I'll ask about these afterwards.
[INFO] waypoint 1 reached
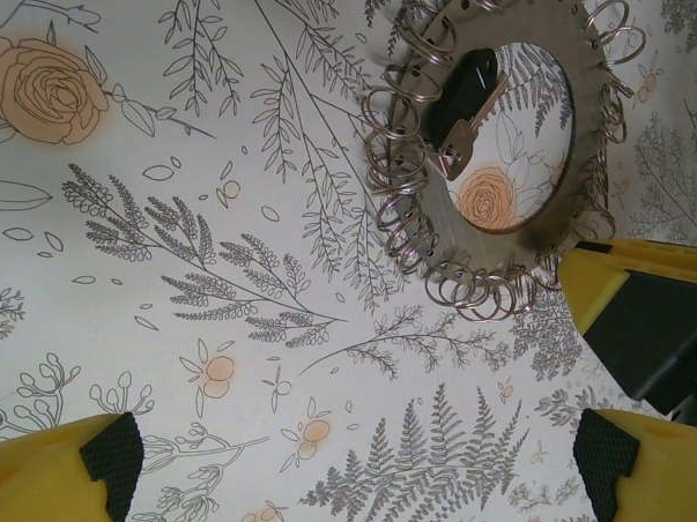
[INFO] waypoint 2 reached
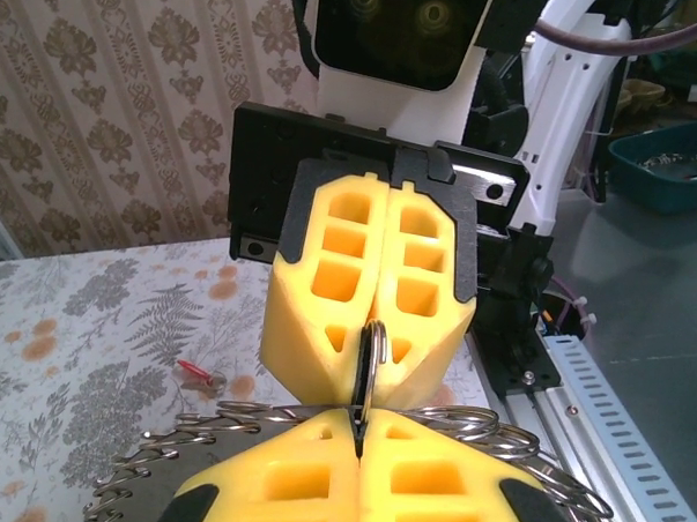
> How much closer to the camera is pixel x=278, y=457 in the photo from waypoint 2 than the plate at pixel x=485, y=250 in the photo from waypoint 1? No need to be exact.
15 centimeters
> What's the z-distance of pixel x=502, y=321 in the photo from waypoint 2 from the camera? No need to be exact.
50 centimeters
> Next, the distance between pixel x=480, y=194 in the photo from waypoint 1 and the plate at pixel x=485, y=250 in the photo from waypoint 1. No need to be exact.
3 centimeters
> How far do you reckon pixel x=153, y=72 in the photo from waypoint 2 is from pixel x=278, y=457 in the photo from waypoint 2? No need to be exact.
69 centimeters
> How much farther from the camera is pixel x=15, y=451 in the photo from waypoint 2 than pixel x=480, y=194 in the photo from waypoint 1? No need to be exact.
24 centimeters
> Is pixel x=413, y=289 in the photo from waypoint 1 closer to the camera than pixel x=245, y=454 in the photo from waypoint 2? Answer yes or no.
no
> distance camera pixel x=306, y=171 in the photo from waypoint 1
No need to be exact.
17 centimeters
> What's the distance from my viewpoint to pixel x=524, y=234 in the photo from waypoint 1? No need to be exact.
23 centimeters
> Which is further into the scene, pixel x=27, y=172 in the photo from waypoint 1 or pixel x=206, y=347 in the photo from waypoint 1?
pixel x=206, y=347 in the photo from waypoint 1
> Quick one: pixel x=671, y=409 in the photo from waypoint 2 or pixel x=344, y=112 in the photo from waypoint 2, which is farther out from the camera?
pixel x=671, y=409 in the photo from waypoint 2
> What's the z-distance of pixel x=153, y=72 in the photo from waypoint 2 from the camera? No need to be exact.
64 centimeters
